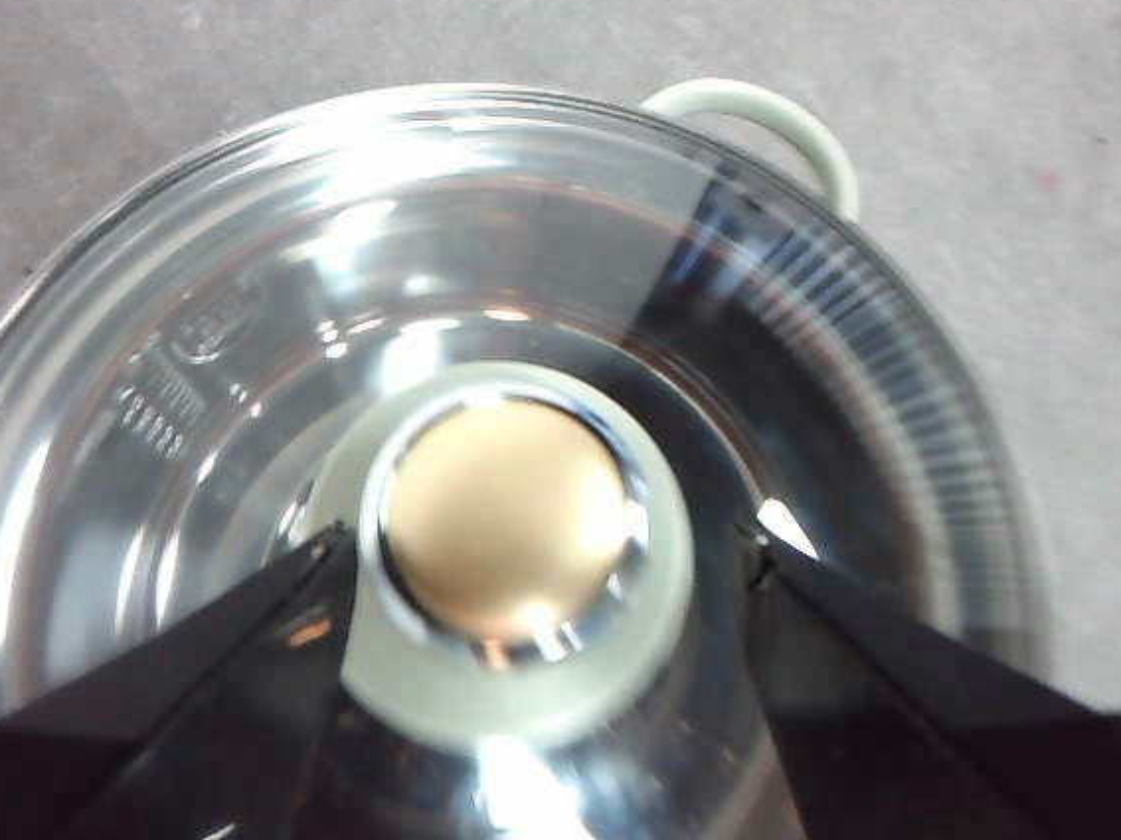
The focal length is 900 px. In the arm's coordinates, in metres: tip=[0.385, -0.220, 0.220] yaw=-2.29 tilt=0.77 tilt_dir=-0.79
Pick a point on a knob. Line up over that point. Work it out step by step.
Knob: at (499, 718)
Going straight down, the gripper lands at: (538, 559)
Gap right in the picture ≈ -0.006 m
Gap up in the picture ≈ -0.022 m
Picture right, in the arm's axes = (cos(yaw), sin(yaw)) = (cos(-2.29), sin(-2.29)) = (-0.659, -0.752)
Picture up, in the arm's axes = (-sin(yaw), cos(yaw)) = (0.752, -0.659)
Move = gap right × picture right + gap up × picture up = -0.006 × (-0.659, -0.752) + (-0.022) × (0.752, -0.659) = (-0.013, 0.019) m
Target = tip + move = (0.385, -0.220) + (-0.013, 0.019) = (0.372, -0.201) m
Distance to move = √((-0.013)² + 0.019²) = 0.023 m
Lined up already (within 0.02 m)? 0.023 ≥ 0.02, so no
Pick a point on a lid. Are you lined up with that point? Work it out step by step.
Lid: at (254, 346)
Going straight down, the gripper lands at: (538, 559)
Gap right in the picture ≈ -0.070 m
Gap up in the picture ≈ 0.071 m
Picture right, in the arm's axes = (cos(yaw), sin(yaw)) = (cos(-2.29), sin(-2.29)) = (-0.659, -0.752)
Picture up, in the arm's axes = (-sin(yaw), cos(yaw)) = (0.752, -0.659)
Move = gap right × picture right + gap up × picture up = -0.070 × (-0.659, -0.752) + 0.071 × (0.752, -0.659) = (0.100, 0.006) m
Target = tip + move = (0.385, -0.220) + (0.100, 0.006) = (0.485, -0.214) m
Distance to move = √(0.100² + 0.006²) = 0.100 m
Lined up (within 0.02 m)? 0.100 ≥ 0.02, so no
